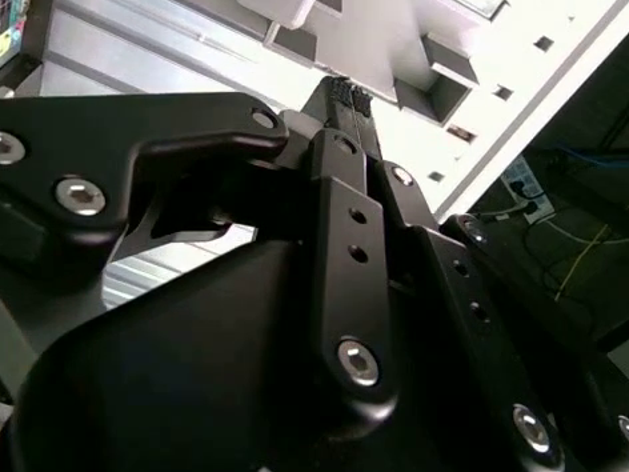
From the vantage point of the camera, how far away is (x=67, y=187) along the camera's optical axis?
0.242ft

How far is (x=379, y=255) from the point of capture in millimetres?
96

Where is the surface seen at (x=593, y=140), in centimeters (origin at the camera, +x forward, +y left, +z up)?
(127.3, -66.9, 22.9)

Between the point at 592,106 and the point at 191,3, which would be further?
the point at 592,106

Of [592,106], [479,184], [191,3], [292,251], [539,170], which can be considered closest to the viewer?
[292,251]

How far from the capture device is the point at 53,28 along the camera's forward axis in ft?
1.10

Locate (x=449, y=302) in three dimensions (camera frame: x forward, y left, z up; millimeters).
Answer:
(95, -24, -12)

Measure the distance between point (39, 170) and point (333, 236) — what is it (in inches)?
1.87

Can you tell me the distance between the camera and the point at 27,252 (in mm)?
70

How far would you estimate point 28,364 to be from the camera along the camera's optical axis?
0.07 meters

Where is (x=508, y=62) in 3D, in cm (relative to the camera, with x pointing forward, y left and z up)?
(34.6, -12.8, 11.5)

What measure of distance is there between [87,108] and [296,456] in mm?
66

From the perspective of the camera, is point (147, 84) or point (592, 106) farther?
point (592, 106)

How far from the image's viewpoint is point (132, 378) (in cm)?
6.2

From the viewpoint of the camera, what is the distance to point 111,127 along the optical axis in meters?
0.09

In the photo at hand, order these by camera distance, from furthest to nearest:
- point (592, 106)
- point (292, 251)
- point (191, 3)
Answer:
1. point (592, 106)
2. point (191, 3)
3. point (292, 251)

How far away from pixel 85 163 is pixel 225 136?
3.3 centimetres

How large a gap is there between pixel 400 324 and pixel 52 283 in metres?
0.06

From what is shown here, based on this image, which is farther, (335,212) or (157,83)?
(157,83)

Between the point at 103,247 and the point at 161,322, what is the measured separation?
14 millimetres

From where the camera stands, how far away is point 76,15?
329 millimetres

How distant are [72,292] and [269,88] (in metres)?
0.31

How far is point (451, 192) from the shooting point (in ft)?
1.37
